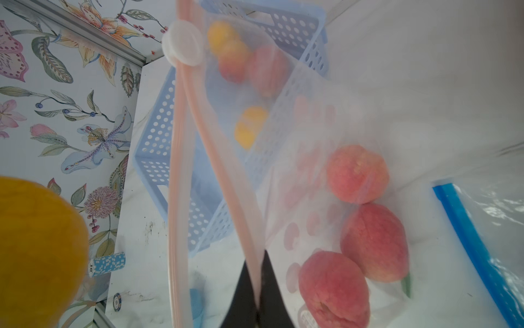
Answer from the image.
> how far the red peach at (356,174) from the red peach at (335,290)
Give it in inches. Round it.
4 inches
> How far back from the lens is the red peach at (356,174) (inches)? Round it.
8 inches
